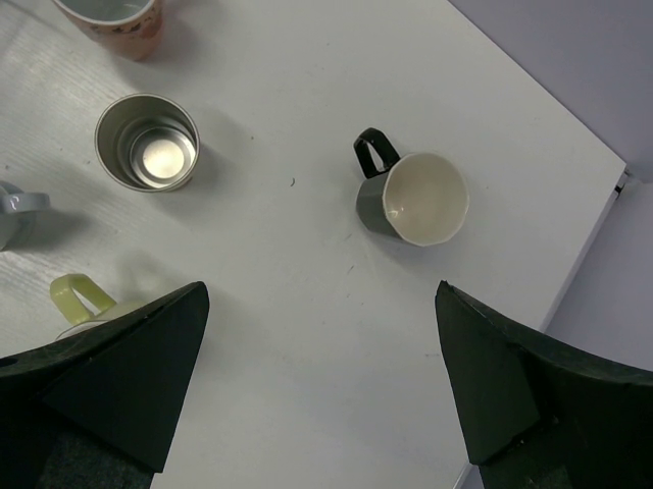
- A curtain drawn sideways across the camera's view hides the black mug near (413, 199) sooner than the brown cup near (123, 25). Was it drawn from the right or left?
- right
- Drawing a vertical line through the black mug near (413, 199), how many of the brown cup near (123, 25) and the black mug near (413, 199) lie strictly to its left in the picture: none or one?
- one
